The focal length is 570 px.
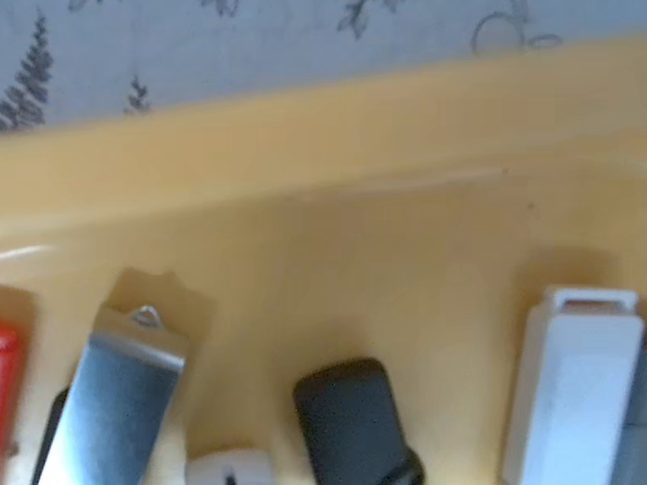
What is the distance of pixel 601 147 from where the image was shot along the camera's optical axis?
11.2 centimetres

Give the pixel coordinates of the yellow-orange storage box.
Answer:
[211,158]

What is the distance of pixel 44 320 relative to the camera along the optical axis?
0.307 feet

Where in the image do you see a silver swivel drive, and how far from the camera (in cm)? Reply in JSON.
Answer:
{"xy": [101, 449], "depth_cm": 9.1}

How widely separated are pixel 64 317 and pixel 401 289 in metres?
0.061

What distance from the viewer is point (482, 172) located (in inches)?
4.22

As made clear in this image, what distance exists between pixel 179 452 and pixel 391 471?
0.040 meters

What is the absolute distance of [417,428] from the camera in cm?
11.5

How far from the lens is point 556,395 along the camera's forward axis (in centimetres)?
11.0

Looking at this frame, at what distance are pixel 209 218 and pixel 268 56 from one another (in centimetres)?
2.8

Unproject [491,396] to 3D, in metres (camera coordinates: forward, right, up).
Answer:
(0.117, 0.031, -0.028)

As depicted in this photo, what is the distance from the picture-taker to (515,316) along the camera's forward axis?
0.375 ft

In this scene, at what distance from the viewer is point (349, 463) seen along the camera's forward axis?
0.343ft

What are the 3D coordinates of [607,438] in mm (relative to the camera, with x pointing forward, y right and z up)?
(114, 50, -34)

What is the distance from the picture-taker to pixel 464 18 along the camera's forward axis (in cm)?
10.4
